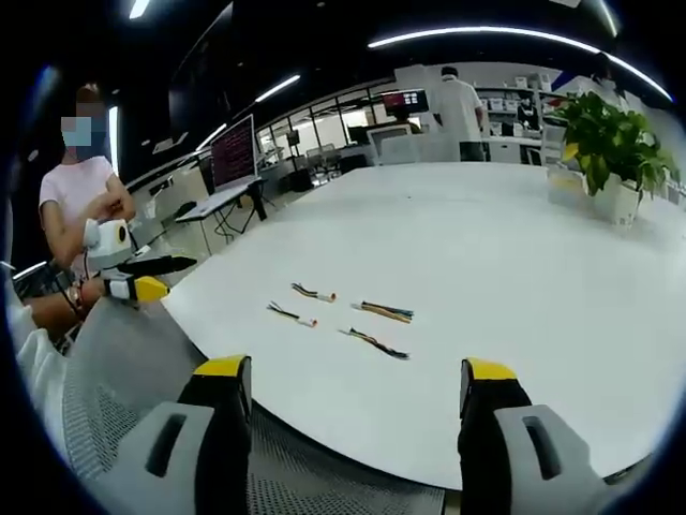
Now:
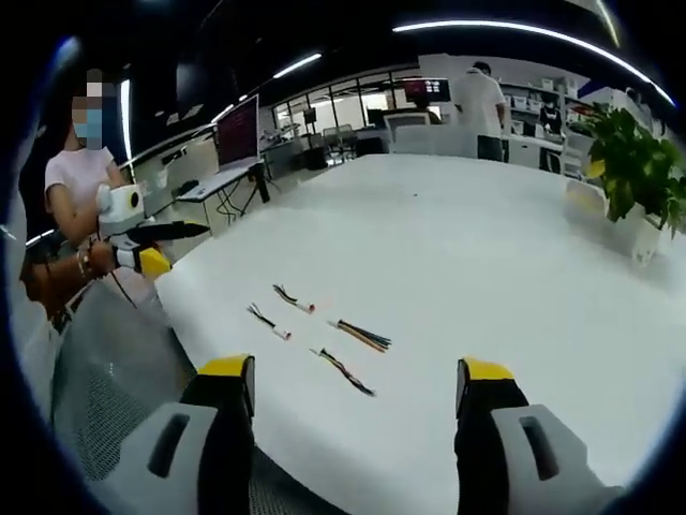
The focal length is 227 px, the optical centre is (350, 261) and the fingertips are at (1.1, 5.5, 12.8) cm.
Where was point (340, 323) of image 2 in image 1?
[364, 304]
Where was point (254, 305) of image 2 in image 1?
[274, 303]
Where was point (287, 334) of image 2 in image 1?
[313, 321]
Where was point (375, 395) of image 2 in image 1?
[409, 358]
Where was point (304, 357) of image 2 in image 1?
[333, 338]
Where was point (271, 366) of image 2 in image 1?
[301, 351]
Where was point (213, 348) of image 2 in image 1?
[231, 347]
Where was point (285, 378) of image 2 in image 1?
[317, 359]
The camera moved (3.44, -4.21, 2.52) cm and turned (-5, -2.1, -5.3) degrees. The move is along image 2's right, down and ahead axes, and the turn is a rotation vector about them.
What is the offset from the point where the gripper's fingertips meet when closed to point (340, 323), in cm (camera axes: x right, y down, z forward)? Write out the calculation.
Same point in image 1: (364, 304)
Lens distortion: small
With the camera's turn undone = (364, 304) rotated by (5, 2.1, 5.3) degrees = (369, 285)
Shift in y = 285 - 323 = -38 px
Pixels from centre = 285 - 261 = 24 px
Depth = (focal length × move down - pixels from centre × move ahead) / shift = (227 × (-4.21) - 24 × 2.52) / (-38) = (-955.67 - 60.48) / (-38) = -1016.15 / (-38) = 26.7 cm
Right of the camera ≈ -1.2 cm
Down from the camera ≈ 7.6 cm
From the fingertips = (right, down, depth) - fingertips = (-1.2, 7.6, 26.7) - (1.1, 5.5, 12.8) = (-2.3, 2.1, 13.9) cm
Would closing now pinch that exact spot? no
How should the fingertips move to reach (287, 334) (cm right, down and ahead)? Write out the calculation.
Same point in image 1: (313, 321)
Lens distortion: too large to triangulate
Estimated depth ≈ 26.6 cm
Right of the camera ≈ -7.9 cm
Down from the camera ≈ 9.2 cm
From the fingertips = (right, down, depth) - fingertips = (-7.9, 9.2, 26.6) - (1.1, 5.5, 12.8) = (-9.0, 3.7, 13.8) cm
Would closing now pinch that exact spot? no
